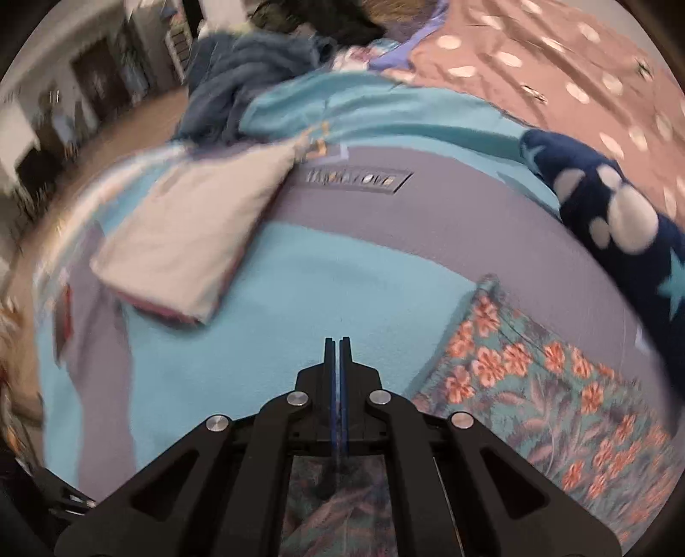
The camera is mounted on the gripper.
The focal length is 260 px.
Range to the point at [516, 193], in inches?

About 8.2 in.

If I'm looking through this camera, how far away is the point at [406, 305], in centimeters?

About 15.1 cm.

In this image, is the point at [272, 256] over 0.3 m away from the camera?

No.

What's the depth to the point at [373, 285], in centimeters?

About 17.0 cm.

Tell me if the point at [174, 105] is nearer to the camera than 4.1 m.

Yes.

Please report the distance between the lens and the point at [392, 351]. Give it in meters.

About 0.135 m.

